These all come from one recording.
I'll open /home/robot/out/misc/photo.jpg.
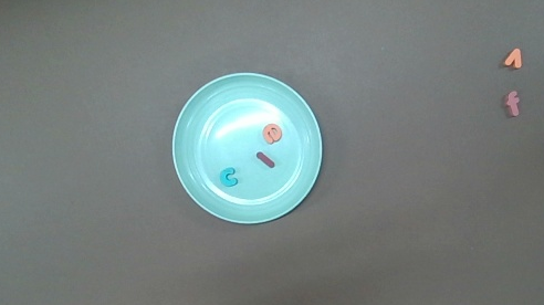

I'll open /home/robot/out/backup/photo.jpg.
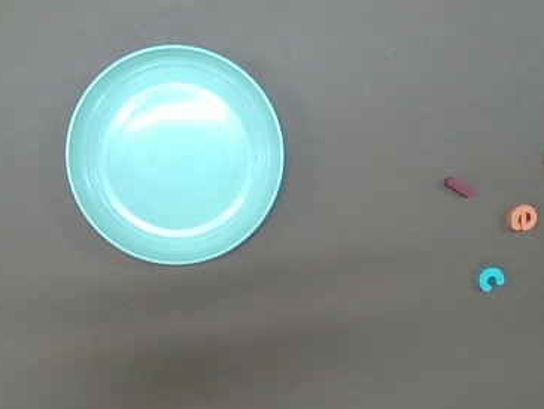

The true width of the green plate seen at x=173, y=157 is 19.9cm.
